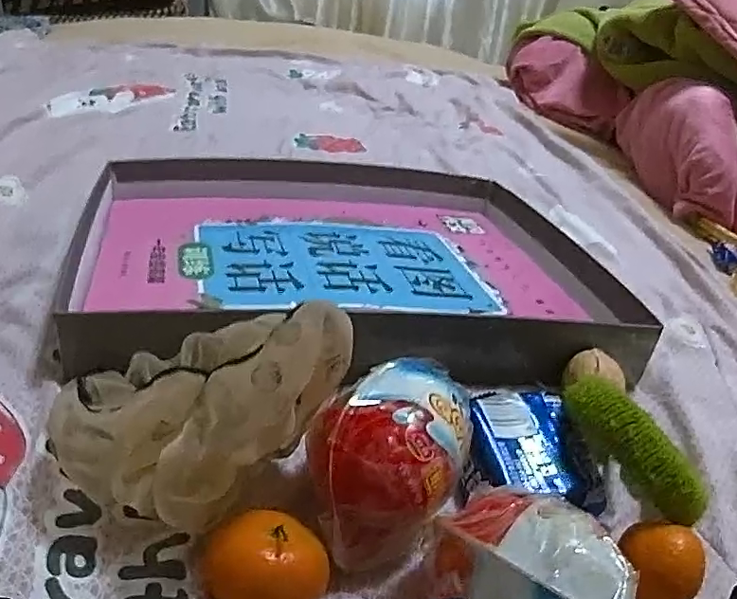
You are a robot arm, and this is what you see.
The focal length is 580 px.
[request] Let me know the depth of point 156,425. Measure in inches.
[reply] 6.0 inches from the camera.
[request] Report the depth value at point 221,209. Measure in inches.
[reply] 15.8 inches.
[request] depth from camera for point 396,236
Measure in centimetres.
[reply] It's 40.4 centimetres away.
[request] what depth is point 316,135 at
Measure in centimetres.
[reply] 60.2 centimetres or so.
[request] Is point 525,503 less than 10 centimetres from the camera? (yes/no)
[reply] No.
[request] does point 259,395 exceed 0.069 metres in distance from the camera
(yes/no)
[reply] Yes.
